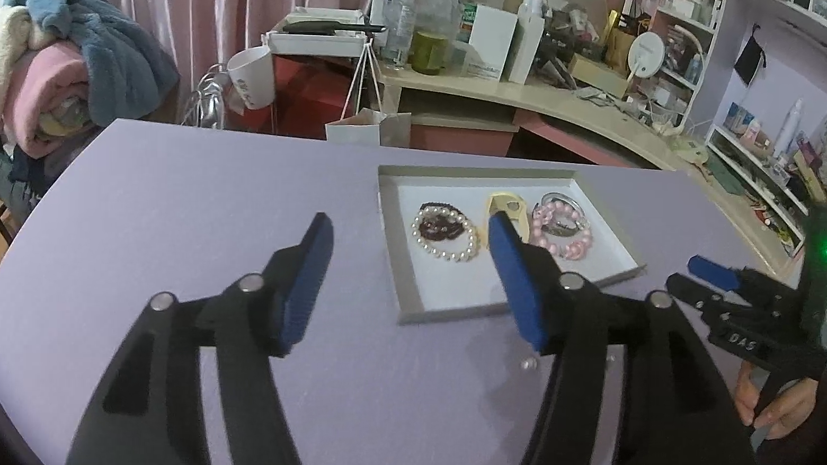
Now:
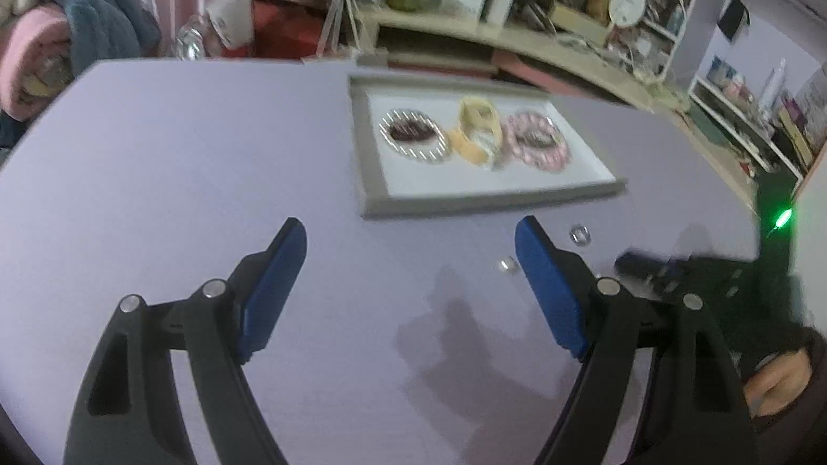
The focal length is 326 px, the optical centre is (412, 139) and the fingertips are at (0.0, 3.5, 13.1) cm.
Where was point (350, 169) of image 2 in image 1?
[382, 269]
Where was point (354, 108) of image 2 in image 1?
[383, 202]
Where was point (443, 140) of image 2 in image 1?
[472, 236]
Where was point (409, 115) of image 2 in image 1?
[439, 210]
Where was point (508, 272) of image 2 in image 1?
[532, 370]
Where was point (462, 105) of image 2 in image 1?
[491, 199]
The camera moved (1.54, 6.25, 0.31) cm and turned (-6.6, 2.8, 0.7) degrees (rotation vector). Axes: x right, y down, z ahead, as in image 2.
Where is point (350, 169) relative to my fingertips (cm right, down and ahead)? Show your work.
In image 1: (382, 269)
Lens distortion: too large to triangulate
Depth by eye ≈ 29.1 cm
Right of the camera = (x − centre x) × depth / focal length = (350 − 412) × 29.1 / 326 = -5.5 cm
Down from the camera = (y − centre y) × depth / focal length = (169 − 139) × 29.1 / 326 = 2.7 cm
Offset = (right, down, depth) − fingertips = (-5.5, 2.7, 29.1) − (0.0, 3.5, 13.1) = (-5.5, -0.8, 16.0) cm
Between the fingers? no
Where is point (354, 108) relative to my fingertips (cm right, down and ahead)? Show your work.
In image 1: (383, 202)
Lens distortion: small
Without the rotation = (383, 202) rotated by (6.6, -2.8, -0.7) degrees = (368, 164)
Shift in y = 164 − 108 = 56 px
Pixels from centre = 164 − 139 = 25 px
Depth = (focal length × move down − pixels from centre × move ahead) / shift = (326 × 6.25 − 25 × 0.31) / 56 = (2037.5 − 7.75) / 56 = 2029.75 / 56 = 36.2 cm
Right of the camera ≈ -6.6 cm
Down from the camera ≈ -3.5 cm
Offset = (right, down, depth) − fingertips = (-6.6, -3.5, 36.2) − (0.0, 3.5, 13.1) = (-6.6, -7.0, 23.1) cm
Between the fingers? no
